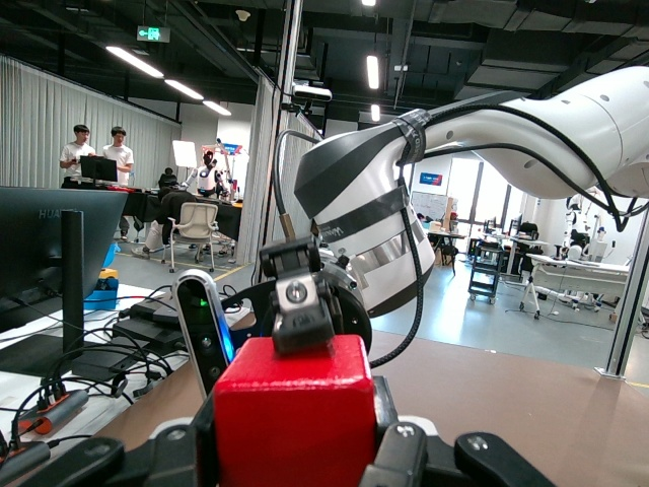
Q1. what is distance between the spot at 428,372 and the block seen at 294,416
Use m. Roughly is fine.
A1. 1.06 meters

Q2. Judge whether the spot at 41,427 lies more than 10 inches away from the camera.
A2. Yes

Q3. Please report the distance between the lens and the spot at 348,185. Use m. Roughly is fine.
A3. 0.42 meters

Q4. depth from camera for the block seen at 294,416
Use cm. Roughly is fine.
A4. 11 centimeters

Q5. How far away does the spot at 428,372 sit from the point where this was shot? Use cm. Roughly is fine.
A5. 109 centimeters

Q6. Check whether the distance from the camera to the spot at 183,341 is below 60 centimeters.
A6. No

